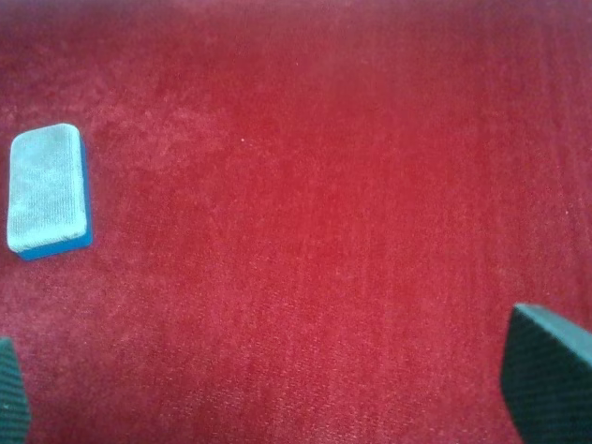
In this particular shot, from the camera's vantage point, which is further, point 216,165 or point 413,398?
point 216,165

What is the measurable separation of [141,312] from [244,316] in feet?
0.235

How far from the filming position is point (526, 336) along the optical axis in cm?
10.9

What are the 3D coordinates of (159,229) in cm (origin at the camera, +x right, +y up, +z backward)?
(-10.4, -0.5, -44.2)

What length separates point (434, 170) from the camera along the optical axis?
1.508 feet

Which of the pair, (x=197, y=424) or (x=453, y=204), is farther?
(x=453, y=204)

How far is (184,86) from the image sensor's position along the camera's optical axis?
0.532m

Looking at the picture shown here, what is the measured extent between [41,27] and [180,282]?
0.346m

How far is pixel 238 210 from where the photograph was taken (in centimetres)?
44.8

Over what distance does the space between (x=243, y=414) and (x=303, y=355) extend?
0.054 meters

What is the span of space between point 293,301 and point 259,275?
0.033 metres

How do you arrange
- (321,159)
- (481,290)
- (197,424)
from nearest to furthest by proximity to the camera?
(197,424) → (481,290) → (321,159)

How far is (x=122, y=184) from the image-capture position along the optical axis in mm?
469

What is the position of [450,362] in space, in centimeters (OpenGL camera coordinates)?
(9.9, -9.0, -36.9)

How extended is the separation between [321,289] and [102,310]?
15.4 cm

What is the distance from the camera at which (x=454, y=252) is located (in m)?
0.415

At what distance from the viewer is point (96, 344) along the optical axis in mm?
390

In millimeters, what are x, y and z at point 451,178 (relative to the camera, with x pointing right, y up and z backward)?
(122, 34, -454)

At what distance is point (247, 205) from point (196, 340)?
0.116 meters

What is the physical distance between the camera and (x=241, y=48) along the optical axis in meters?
0.559

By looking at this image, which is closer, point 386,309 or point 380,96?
point 386,309

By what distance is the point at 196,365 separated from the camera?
37.7 centimetres

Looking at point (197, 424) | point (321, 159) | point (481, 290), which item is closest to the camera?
point (197, 424)
